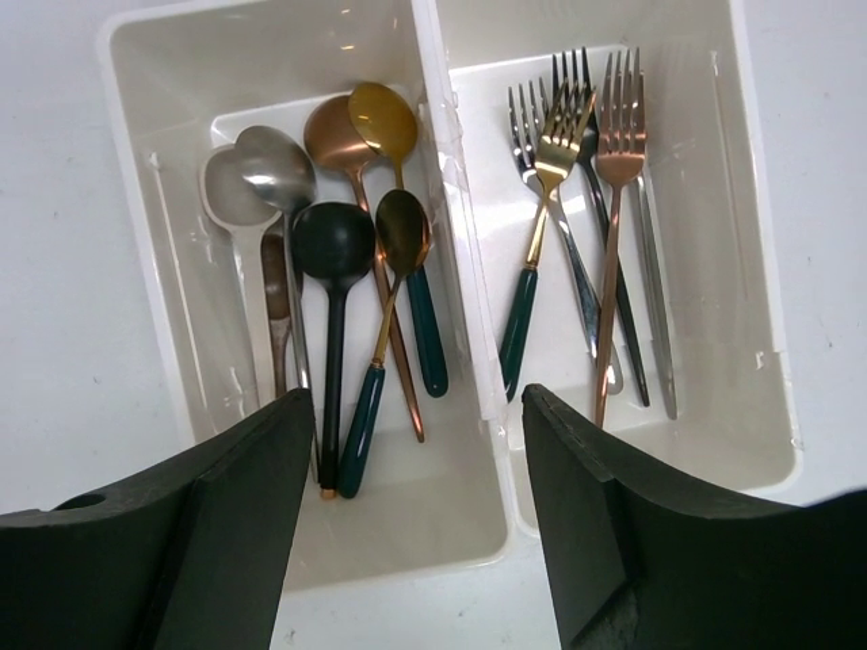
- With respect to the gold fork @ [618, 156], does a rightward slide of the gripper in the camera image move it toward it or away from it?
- Toward it
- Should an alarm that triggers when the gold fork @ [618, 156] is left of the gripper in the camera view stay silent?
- Yes
